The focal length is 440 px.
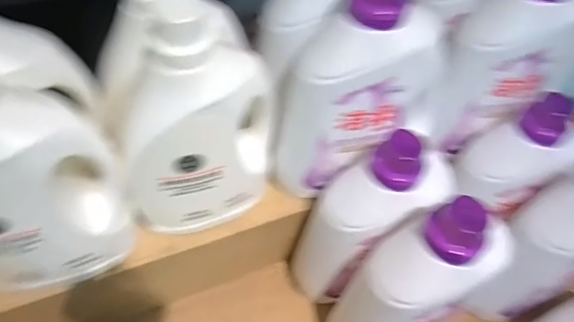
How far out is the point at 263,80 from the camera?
49.1 centimetres

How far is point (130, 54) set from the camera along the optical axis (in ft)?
1.579

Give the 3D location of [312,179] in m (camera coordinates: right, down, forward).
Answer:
(0.036, 0.026, 0.624)

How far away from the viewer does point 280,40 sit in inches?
22.54

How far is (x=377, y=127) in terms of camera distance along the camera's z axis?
560 mm

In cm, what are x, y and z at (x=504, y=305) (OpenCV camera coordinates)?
(33.4, 22.3, 67.6)

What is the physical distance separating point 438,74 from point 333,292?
34.3cm

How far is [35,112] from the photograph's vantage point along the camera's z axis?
0.392 metres

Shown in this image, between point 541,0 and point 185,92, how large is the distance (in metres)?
0.460

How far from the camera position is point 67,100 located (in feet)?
1.662

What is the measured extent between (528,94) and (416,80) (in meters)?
0.186

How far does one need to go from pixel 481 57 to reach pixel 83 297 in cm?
62.5

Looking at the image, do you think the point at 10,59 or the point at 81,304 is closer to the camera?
the point at 10,59

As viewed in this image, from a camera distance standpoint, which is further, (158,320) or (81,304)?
(158,320)

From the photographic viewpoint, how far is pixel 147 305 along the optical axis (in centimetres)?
65.9

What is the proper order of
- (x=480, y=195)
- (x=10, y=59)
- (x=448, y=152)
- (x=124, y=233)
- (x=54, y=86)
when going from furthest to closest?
(x=448, y=152) → (x=480, y=195) → (x=124, y=233) → (x=54, y=86) → (x=10, y=59)

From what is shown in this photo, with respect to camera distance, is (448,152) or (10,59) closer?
(10,59)

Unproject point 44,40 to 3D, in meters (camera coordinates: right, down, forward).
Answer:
(-0.262, -0.131, 0.476)

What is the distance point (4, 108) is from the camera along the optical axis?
369 mm

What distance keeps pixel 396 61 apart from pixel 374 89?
0.039 metres

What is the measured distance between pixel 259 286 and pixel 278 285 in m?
0.031

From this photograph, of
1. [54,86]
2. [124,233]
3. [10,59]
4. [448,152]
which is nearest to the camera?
[10,59]

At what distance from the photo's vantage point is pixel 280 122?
0.581 m
